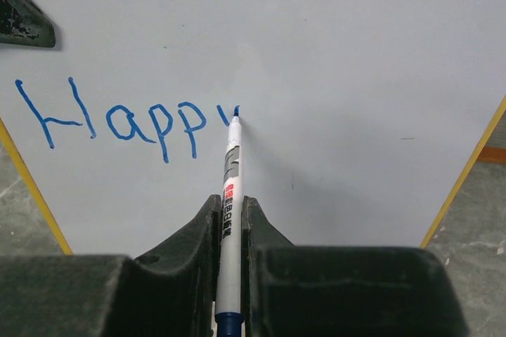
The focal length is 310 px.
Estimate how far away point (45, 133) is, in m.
0.195
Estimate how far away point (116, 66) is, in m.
0.176
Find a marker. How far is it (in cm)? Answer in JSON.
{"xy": [228, 301], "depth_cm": 9.8}
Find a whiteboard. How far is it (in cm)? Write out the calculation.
Position in the image: (367, 82)
Edge pixels: (5, 127), (485, 127)
Apparent span = 485 − 5 = 480 px
Actual span ≈ 34.0 cm
Depth = focal length × actual span ÷ apparent span = 310 × 34.0 ÷ 480 = 22.0 cm
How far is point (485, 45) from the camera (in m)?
0.193
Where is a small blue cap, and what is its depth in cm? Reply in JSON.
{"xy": [228, 319], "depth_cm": 9.3}
